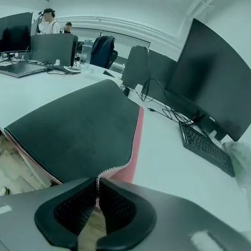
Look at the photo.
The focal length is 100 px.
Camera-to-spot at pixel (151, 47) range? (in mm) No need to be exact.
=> 2702 mm
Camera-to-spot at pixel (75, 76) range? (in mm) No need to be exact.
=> 470 mm
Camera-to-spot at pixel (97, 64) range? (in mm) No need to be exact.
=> 1232 mm
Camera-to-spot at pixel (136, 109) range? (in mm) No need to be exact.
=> 363 mm
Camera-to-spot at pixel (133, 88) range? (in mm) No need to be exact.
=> 567 mm
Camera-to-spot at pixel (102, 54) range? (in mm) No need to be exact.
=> 1161 mm
